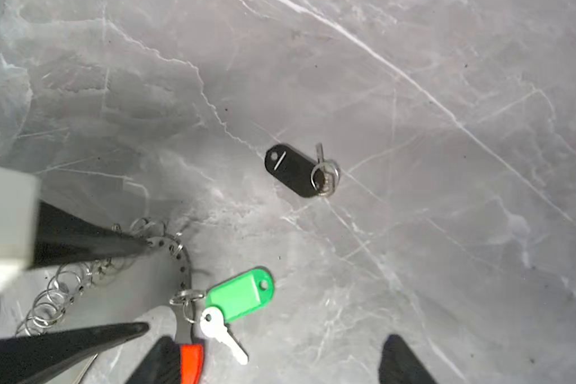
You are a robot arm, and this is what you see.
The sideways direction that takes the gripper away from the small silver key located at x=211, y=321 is right.
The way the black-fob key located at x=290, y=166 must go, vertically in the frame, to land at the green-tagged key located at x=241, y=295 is down.
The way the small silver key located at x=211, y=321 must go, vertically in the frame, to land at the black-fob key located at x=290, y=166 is up.
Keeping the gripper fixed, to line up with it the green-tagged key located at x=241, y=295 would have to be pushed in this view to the right.
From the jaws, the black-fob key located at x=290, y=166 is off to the right as seen in the photo.
